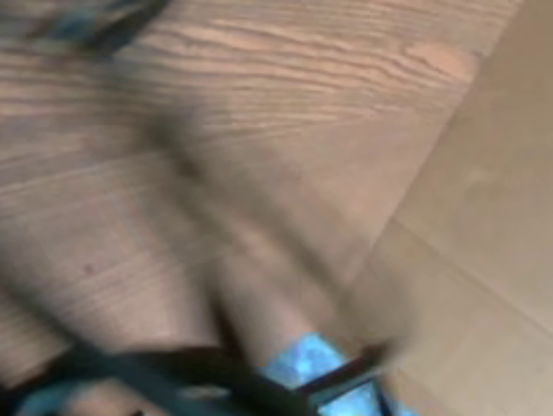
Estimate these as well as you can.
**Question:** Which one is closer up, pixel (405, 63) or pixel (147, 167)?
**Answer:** Pixel (147, 167)

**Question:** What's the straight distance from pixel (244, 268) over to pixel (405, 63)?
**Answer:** 23.0 centimeters

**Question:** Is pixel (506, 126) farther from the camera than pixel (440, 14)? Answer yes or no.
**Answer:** Yes

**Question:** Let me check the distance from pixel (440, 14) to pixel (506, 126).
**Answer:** 25.1 centimeters

